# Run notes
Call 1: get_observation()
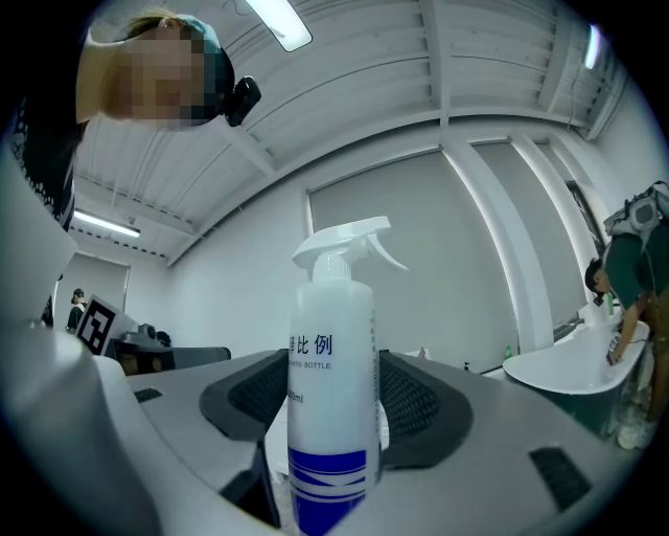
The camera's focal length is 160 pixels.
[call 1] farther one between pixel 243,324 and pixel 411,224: Pixel 243,324
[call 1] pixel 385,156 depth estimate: 1.45 metres
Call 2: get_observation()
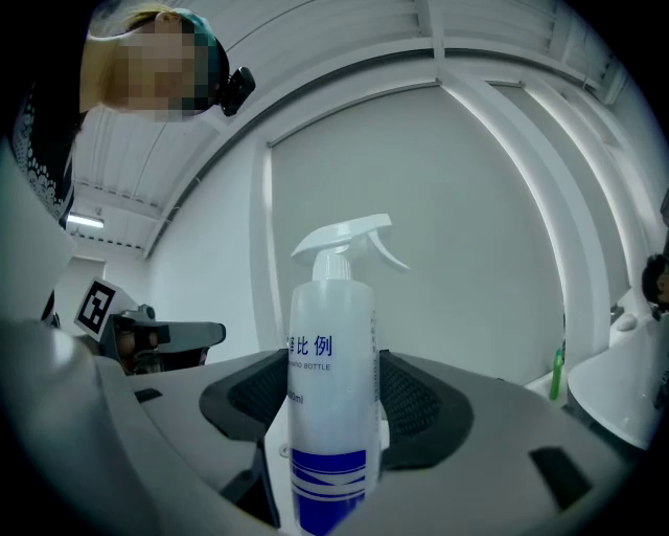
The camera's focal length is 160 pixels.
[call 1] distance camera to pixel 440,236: 1.18 metres
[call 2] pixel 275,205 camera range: 1.03 metres
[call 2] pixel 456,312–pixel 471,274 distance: 0.19 metres
